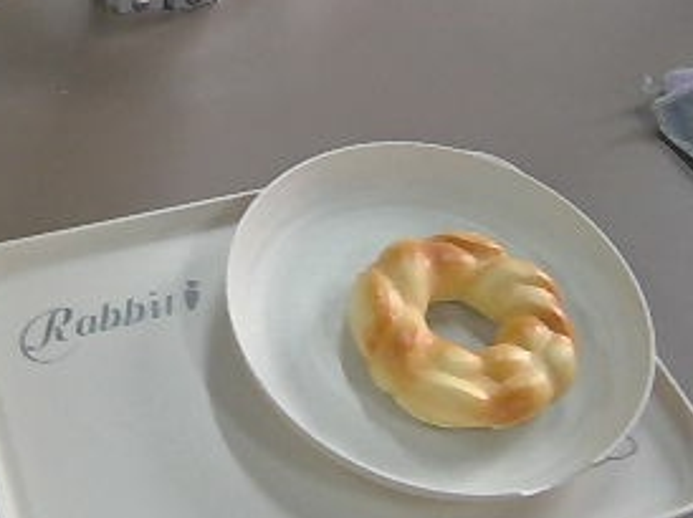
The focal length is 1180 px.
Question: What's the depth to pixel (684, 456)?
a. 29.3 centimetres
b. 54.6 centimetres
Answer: b

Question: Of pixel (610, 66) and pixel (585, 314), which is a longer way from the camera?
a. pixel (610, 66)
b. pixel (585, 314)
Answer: a

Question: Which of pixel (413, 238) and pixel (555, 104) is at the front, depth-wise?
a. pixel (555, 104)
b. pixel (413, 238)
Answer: b

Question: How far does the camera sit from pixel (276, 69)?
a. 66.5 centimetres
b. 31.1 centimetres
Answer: a

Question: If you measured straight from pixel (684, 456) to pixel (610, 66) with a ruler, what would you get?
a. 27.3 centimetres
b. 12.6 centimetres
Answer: a

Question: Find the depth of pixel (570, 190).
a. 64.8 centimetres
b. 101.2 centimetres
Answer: a

